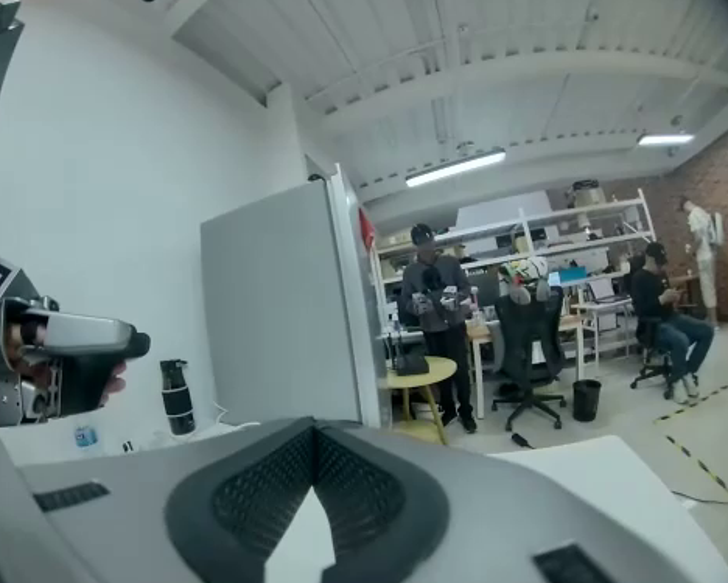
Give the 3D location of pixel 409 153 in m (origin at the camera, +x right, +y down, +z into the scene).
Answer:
(0.633, -1.749, 2.819)

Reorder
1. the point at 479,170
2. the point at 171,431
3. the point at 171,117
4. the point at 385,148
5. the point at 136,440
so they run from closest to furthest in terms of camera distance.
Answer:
the point at 136,440 < the point at 171,431 < the point at 171,117 < the point at 385,148 < the point at 479,170

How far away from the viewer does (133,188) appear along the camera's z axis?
1.835ft

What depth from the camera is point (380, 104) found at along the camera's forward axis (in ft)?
6.027

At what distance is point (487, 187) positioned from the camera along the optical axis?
3.276 meters

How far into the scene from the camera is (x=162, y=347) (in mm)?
601

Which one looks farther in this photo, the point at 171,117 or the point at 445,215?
the point at 445,215

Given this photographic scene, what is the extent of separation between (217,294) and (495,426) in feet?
7.281

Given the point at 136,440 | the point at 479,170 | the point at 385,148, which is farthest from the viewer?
the point at 479,170

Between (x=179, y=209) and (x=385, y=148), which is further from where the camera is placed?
(x=385, y=148)

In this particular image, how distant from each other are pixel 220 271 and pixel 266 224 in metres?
0.237

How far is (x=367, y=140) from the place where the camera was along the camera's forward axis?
245.9cm

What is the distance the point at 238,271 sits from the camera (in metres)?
0.696

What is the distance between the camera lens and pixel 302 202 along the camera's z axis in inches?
26.61

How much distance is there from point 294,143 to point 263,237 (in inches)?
43.26

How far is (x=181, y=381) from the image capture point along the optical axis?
58.9cm

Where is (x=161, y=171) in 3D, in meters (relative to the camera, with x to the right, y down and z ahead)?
(-0.793, -0.511, 0.675)

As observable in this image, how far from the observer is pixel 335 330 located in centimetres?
64.1

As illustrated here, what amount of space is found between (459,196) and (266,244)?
136.92 inches

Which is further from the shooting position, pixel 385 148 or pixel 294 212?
pixel 385 148

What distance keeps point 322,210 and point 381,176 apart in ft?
9.853

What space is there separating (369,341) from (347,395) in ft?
0.566

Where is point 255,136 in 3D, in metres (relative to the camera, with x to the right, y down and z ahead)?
(-0.688, -1.083, 1.332)
